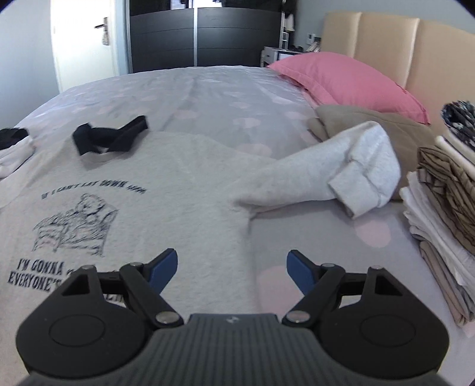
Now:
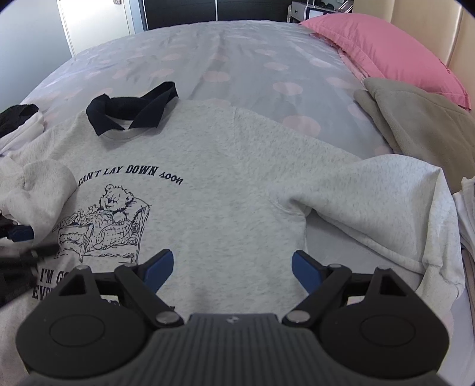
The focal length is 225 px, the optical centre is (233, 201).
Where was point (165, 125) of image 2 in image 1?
[136, 150]
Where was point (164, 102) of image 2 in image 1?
[135, 132]
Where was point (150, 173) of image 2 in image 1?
[120, 185]
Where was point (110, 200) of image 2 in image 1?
[85, 206]
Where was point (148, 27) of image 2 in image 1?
[132, 71]
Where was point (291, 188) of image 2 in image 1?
[232, 190]
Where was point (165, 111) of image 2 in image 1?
[137, 139]
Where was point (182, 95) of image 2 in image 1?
[154, 128]
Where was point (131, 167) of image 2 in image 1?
[105, 181]
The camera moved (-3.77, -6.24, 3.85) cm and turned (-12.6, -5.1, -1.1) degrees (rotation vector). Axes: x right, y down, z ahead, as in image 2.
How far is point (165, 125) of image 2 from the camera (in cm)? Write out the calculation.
In image 1: (136, 150)
Lens distortion: too large to triangulate
Estimated depth ~ 34.1 cm
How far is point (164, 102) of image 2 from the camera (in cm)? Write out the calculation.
In image 1: (135, 132)
Lens distortion: too large to triangulate
Estimated depth ~ 33.0 cm
